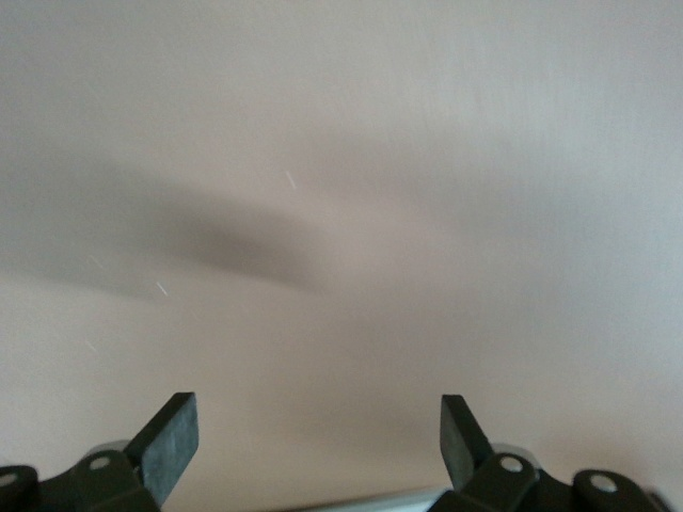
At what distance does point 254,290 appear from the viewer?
0.237 meters

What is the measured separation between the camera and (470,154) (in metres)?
0.216

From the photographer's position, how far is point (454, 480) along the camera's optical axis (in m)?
0.132

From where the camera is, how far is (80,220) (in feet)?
0.676

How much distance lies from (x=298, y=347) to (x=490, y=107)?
17.5cm

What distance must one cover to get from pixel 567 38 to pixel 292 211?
15.8 centimetres

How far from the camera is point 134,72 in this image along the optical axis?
0.180 meters

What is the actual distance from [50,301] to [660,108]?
34.5cm

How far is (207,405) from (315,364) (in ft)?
0.254

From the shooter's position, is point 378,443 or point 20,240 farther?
point 378,443

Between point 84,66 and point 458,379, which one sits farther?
point 458,379

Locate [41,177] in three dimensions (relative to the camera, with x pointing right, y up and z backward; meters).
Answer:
(-0.144, 0.039, -0.194)

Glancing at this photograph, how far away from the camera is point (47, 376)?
245 millimetres

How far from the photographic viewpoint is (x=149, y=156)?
19.6 cm

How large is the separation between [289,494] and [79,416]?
0.165 meters

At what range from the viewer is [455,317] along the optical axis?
26.5cm

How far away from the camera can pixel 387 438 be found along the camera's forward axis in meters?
0.312

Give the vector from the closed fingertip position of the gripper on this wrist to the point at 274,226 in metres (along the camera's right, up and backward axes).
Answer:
(-0.027, 0.080, -0.057)

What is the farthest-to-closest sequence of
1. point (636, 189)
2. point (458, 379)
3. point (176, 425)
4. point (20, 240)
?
point (458, 379) → point (636, 189) → point (20, 240) → point (176, 425)

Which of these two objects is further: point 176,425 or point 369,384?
point 369,384

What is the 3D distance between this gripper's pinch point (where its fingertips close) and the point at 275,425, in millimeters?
141

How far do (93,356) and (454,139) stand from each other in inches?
9.44

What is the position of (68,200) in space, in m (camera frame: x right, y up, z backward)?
(-0.135, 0.030, -0.201)

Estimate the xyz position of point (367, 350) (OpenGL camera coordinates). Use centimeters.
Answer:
(1.5, -5.8, -26.9)

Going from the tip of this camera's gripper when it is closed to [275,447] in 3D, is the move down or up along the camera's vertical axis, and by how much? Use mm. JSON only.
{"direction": "down", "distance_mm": 74}

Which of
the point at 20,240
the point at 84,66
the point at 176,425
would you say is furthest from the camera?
the point at 20,240

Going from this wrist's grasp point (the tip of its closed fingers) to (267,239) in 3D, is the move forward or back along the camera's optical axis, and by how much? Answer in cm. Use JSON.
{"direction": "forward", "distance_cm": 5.9}
